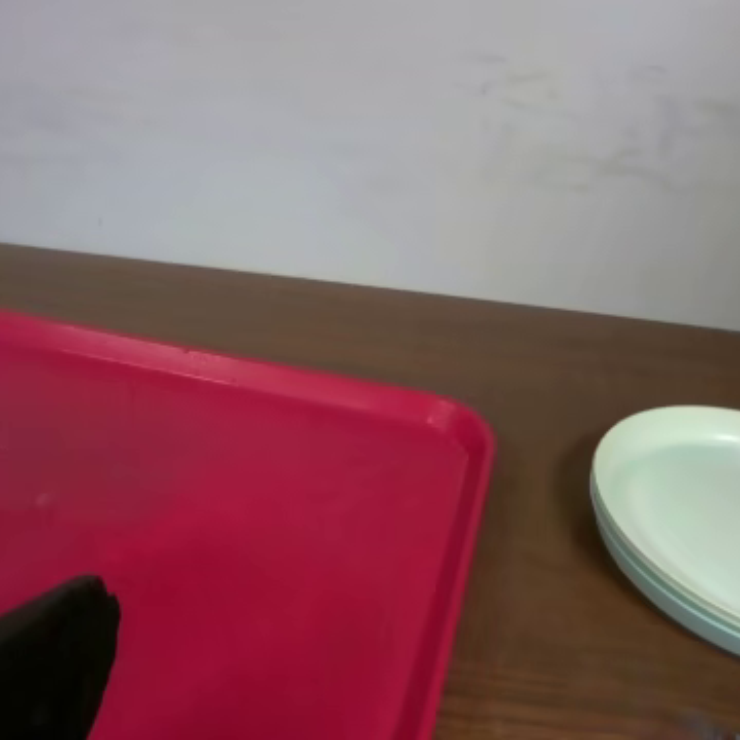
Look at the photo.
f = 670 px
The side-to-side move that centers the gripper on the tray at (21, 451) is 23 cm to the left.
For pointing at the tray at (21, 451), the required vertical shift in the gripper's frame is down.
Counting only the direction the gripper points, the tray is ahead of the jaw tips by 25 cm.
